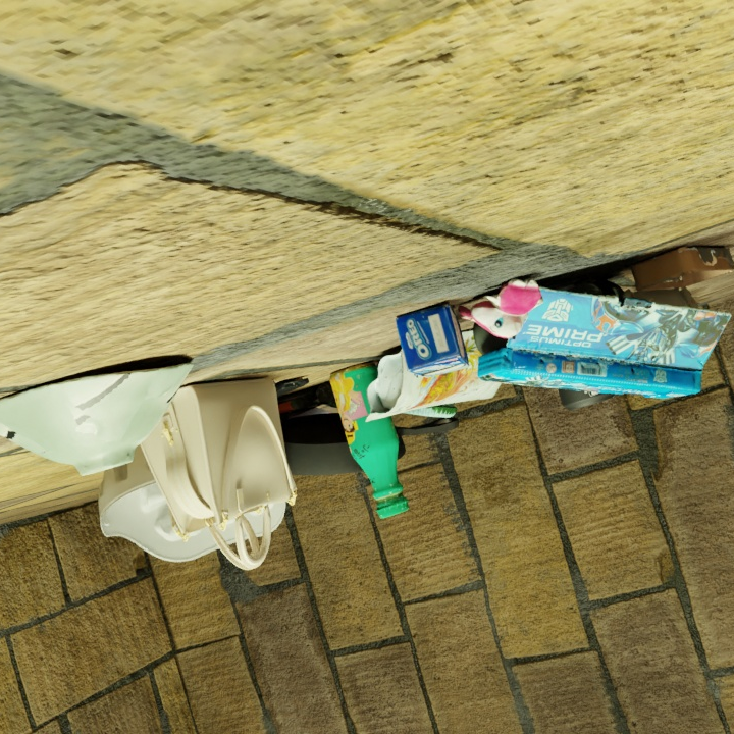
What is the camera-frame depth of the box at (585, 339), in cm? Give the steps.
Edges: (470, 311), (713, 349)
Physical span parallel to the image plane: about 27.2 cm
Span in the image = sqrt((713 - 470)^2 + (349 - 311)^2) = 246 px
Focal length: about 940 px
Distance = focal length * physical span / span in the image = 940 * 27.2 / 246 = 103.9 cm
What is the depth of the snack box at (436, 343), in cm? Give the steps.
Edges: (423, 308), (441, 373)
Physical span parallel to the image plane: about 7.3 cm
Span in the image = sqrt((441 - 423)^2 + (373 - 308)^2) = 67 px
Distance = focal length * physical span / span in the image = 940 * 7.3 / 67 = 102.4 cm
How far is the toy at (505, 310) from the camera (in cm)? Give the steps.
Edges: (461, 318), (535, 281)
Physical span parallel to the image plane: about 8.1 cm
Span in the image = sqrt((535 - 461)^2 + (318 - 281)^2) = 83 px
Distance = focal length * physical span / span in the image = 940 * 8.1 / 83 = 91.7 cm
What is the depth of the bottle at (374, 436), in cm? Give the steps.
Edges: (349, 367), (396, 514)
Physical span parallel to the image plane: about 21.2 cm
Span in the image = sqrt((396 - 349)^2 + (514 - 367)^2) = 154 px
Distance = focal length * physical span / span in the image = 940 * 21.2 / 154 = 129.4 cm
